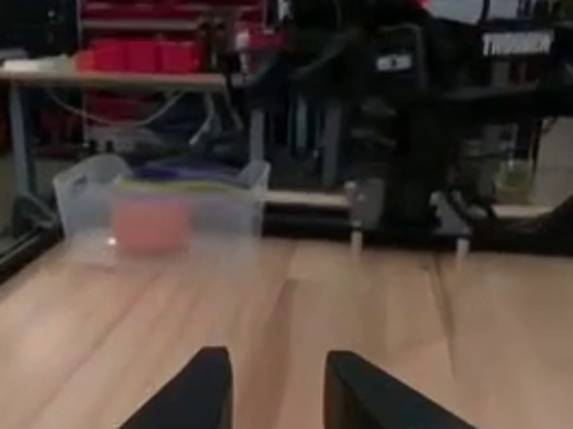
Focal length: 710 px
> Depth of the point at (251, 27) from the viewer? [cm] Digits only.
317.8
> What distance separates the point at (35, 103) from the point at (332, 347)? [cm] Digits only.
404.2
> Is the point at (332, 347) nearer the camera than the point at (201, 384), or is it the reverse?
point at (201, 384)
